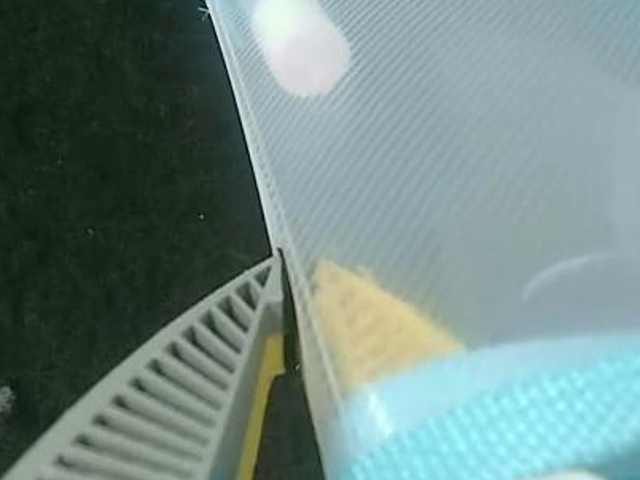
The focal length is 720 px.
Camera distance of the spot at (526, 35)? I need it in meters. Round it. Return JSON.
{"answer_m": 0.19}
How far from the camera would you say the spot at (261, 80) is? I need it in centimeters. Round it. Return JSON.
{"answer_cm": 19}
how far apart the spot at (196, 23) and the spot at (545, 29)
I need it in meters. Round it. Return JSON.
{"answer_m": 0.10}
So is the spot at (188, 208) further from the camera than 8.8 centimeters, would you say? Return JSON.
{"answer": true}
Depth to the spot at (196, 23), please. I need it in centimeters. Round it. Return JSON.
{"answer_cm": 21}
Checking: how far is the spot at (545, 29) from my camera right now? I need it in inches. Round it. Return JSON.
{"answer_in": 8}
